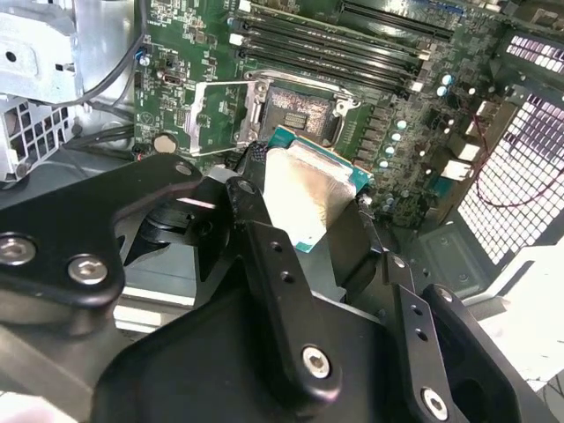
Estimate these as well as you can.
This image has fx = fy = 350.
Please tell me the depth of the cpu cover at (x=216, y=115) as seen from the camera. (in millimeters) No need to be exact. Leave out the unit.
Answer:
315
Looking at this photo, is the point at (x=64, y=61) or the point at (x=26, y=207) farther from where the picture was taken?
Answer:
point at (x=64, y=61)
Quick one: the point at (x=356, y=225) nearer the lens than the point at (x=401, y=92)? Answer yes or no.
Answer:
Yes
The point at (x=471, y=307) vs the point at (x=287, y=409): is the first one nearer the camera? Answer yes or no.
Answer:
No
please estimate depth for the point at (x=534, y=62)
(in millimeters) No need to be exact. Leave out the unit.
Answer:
236
